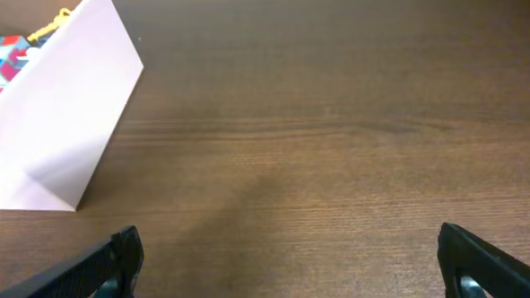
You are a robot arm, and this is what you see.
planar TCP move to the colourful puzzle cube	left: 10.7 inches / up: 1.2 inches
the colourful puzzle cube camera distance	11.4 inches
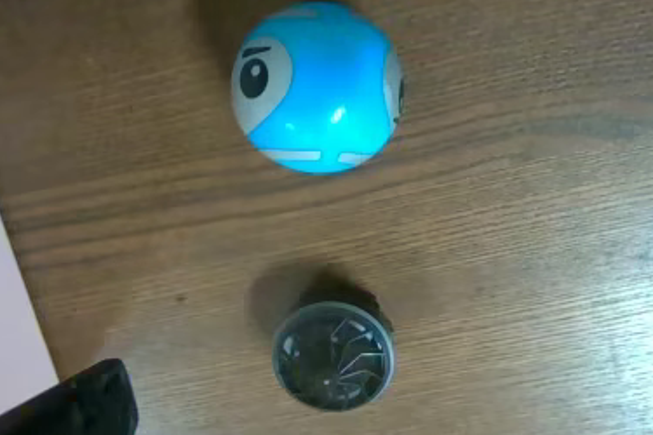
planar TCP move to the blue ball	left: 1.1 inches / up: 1.2 inches
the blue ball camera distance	7.0 inches
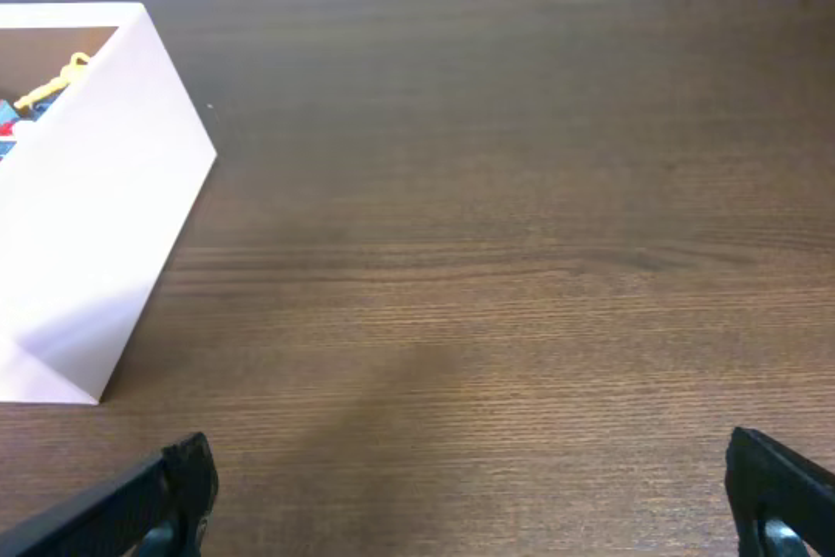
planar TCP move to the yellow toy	left: 8.9 inches / up: 1.8 inches
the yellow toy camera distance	10.2 inches
